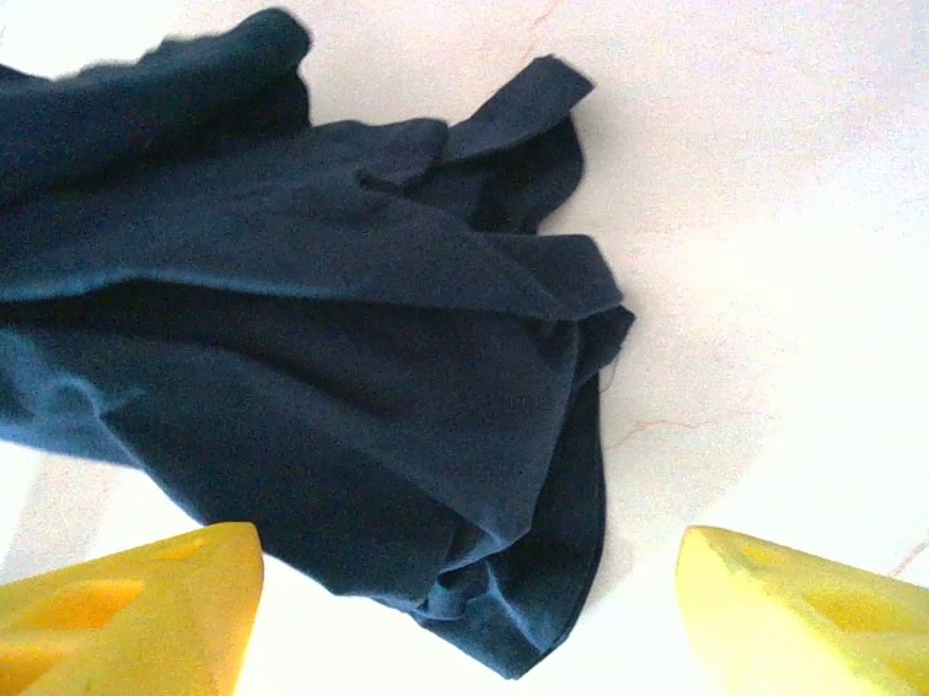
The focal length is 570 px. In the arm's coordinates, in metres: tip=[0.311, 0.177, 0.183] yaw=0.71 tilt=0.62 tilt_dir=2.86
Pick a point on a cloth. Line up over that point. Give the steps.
Cloth: pixel (317, 325)
Where the gripper would land: (607, 440)
Offset right in the picture ≈ -0.066 m
Offset up in the picture ≈ 0.043 m
Picture right, in the arm's axes = (cos(yaw), sin(yaw)) = (cos(0.71), sin(0.71)) = (0.758, 0.652)
Picture up, in the arm's axes = (-sin(yaw), cos(yaw)) = (-0.652, 0.758)
Move = offset right * picture right + offset up * picture up = -0.066 * (0.758, 0.652) + 0.043 * (-0.652, 0.758) = (-0.078, -0.010) m
New position = tip + move = (0.311, 0.177) + (-0.078, -0.010) = (0.233, 0.167) m
Distance to move = sqrt((-0.078)^2 + (-0.010)^2) = 0.079 m
Lined up before the move (within 0.02 m)? 0.079 >= 0.02, so no
